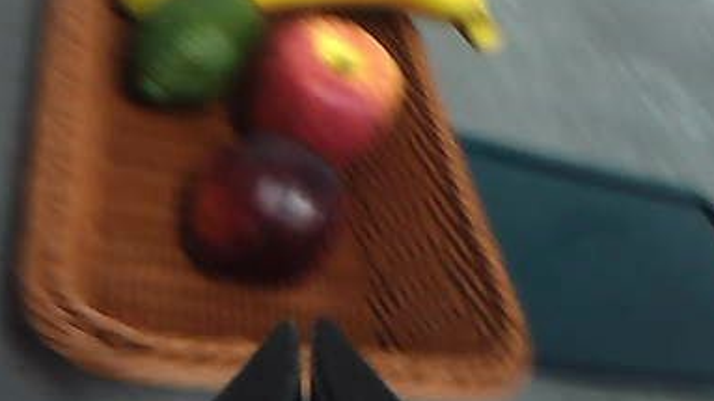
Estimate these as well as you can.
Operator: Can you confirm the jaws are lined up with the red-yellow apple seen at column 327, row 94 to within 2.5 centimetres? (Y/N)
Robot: N
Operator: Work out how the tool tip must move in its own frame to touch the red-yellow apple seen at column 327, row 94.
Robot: 0.8 centimetres to the right, 4.0 centimetres down, 25.4 centimetres forward
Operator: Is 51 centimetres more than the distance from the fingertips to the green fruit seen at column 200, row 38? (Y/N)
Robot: Y
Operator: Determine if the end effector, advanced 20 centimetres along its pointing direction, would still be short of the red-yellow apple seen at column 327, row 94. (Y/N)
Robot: Y
